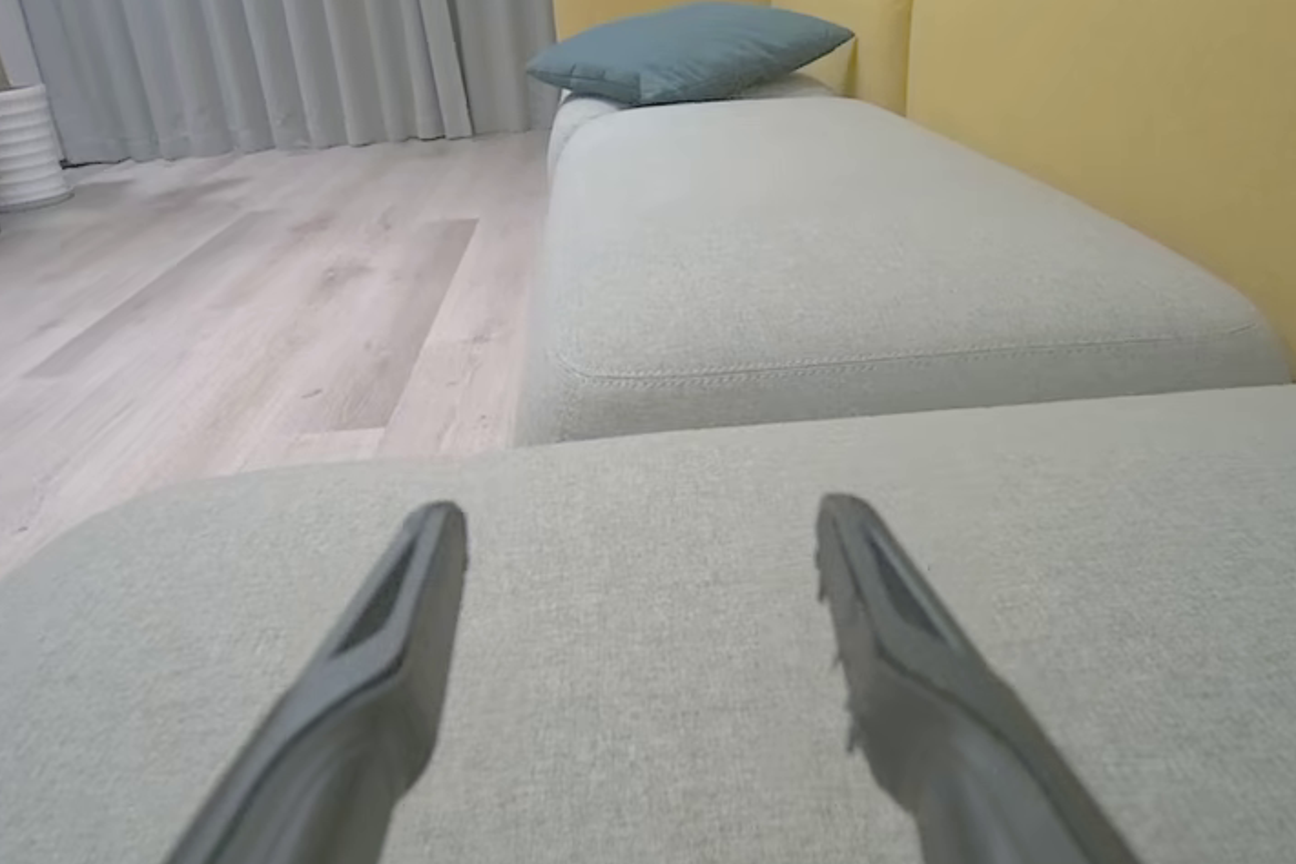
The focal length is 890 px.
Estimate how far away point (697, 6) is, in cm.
180.2
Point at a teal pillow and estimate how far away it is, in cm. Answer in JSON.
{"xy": [697, 51], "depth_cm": 159.7}
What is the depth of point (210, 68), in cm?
343.8
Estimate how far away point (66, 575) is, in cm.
39.2
